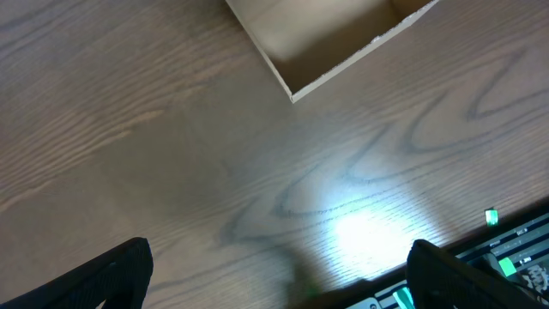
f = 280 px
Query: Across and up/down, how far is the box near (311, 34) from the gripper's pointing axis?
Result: 4.9 centimeters to the right and 5.2 centimeters up
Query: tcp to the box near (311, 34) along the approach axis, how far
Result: about 35.2 centimeters
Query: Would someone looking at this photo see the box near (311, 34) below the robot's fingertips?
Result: no
